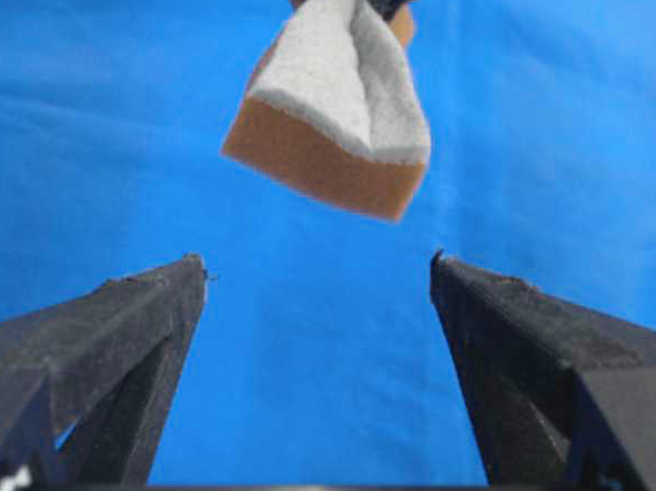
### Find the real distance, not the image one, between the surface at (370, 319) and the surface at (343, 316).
1.3 centimetres.

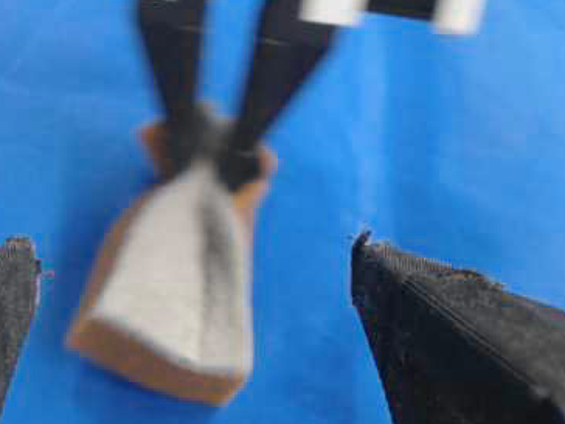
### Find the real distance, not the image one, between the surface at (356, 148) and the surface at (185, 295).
13.0 centimetres.

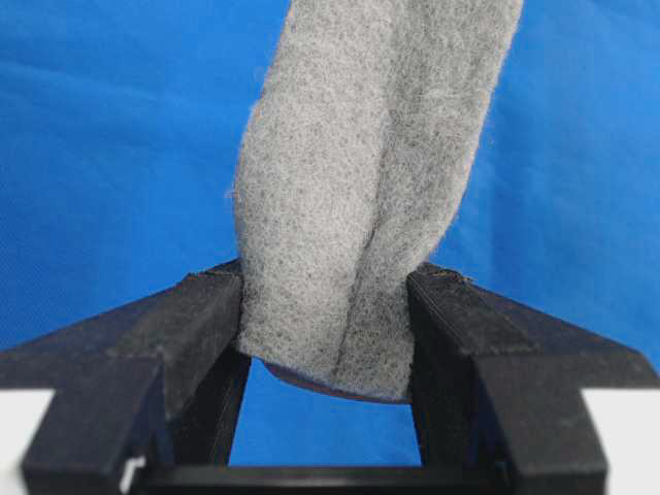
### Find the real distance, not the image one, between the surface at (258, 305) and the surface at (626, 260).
24.0 centimetres.

